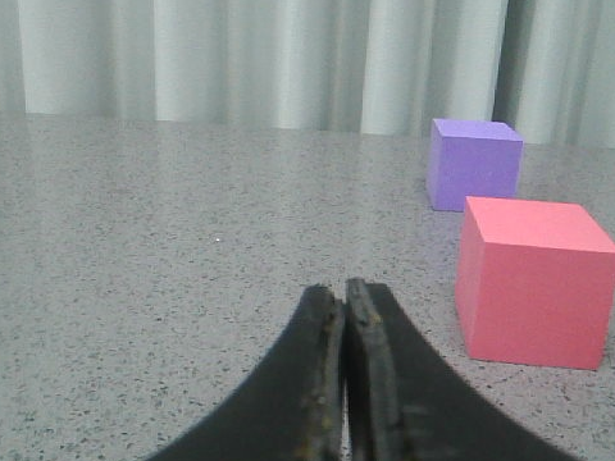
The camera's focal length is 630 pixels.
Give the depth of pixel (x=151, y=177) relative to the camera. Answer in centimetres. 53.1 centimetres
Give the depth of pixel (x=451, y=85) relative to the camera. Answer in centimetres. 70.0 centimetres
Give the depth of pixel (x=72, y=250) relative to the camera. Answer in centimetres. 39.6 centimetres
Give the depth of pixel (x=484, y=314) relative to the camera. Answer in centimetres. 29.1 centimetres
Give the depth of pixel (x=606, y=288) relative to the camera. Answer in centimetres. 27.8 centimetres
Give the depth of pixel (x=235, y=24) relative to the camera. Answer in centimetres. 71.4 centimetres
